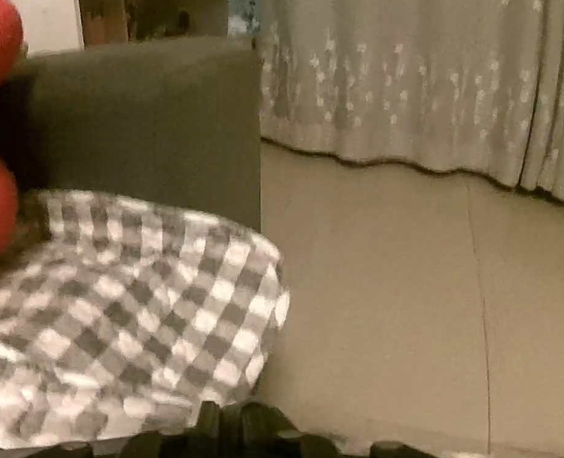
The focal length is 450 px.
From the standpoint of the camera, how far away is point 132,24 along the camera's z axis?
1298mm

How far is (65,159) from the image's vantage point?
0.337m

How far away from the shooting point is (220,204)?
0.391 meters

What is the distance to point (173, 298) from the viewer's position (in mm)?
311

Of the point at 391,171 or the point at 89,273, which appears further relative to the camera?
the point at 391,171

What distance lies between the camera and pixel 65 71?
1.042 ft

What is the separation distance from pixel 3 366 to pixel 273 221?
1.032 meters

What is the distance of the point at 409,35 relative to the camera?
1346mm

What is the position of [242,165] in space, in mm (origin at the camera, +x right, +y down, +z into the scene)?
(-37, -61, 425)

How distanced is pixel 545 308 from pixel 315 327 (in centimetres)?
54.9

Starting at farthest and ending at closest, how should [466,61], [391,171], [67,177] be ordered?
1. [391,171]
2. [466,61]
3. [67,177]

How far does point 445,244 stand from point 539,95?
0.658m

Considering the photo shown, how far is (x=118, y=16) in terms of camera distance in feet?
3.949

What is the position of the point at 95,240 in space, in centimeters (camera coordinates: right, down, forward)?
(-14.9, 0.7, 34.4)

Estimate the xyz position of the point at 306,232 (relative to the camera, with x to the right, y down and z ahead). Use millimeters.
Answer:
(63, 8, 1165)

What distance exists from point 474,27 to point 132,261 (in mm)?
1392

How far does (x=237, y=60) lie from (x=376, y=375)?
1.870ft

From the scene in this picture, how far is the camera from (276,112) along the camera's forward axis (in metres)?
1.649

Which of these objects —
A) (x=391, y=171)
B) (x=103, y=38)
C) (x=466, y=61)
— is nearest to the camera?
(x=103, y=38)

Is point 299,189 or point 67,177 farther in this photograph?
point 299,189

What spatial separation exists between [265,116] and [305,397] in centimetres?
121.0

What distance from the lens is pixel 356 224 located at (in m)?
1.205

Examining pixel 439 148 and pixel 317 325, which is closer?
pixel 317 325
